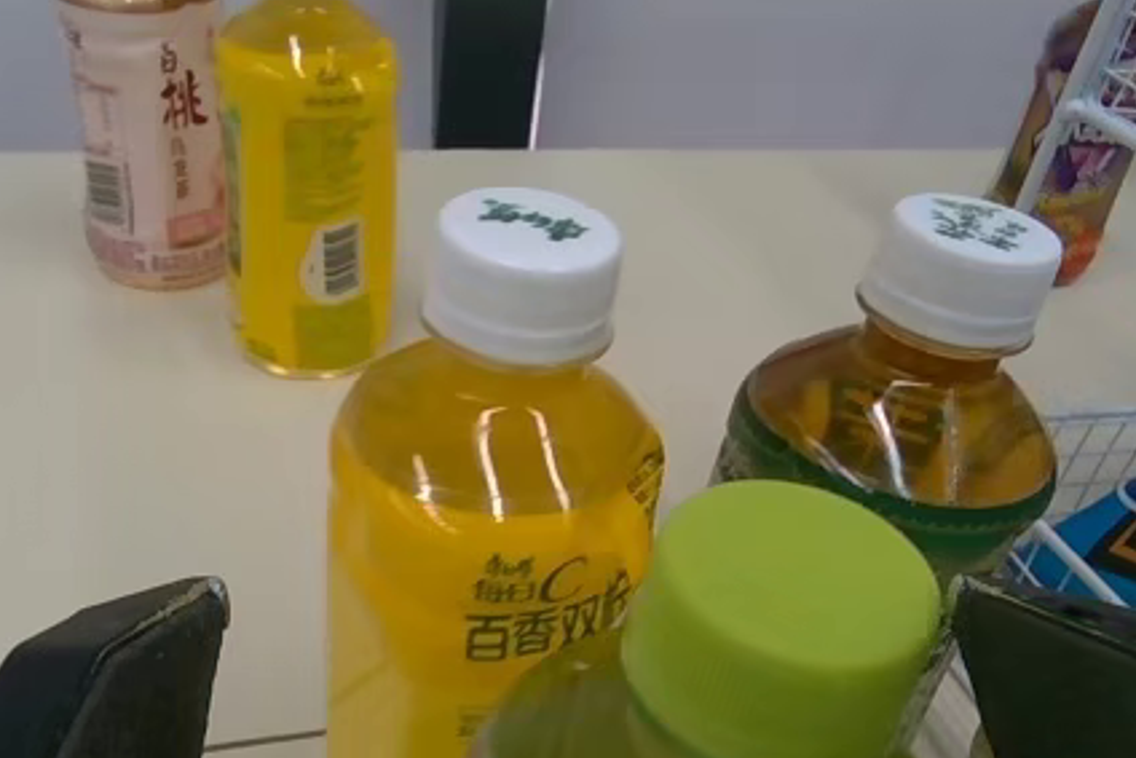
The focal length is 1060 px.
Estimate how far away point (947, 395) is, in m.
0.194
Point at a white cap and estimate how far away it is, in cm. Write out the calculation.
Pixel: (960, 274)
Edge pixels: (882, 238), (1043, 305)
Span in pixels = √((1043 − 882)² + (305 − 238)²) = 174 px
Actual span ≈ 2.9 cm
Distance = focal length × actual span ÷ span in pixels = 1060 × 2.9 ÷ 174 = 17.7 cm
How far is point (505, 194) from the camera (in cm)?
17.2
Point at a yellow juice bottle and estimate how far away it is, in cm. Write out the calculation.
Pixel: (304, 60)
Edge pixels: (226, 140), (395, 140)
Span in pixels = 395 − 226 = 169 px
Actual span ≈ 5.7 cm
Distance = focal length × actual span ÷ span in pixels = 1060 × 5.7 ÷ 169 = 35.8 cm
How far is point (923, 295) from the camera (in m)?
0.181
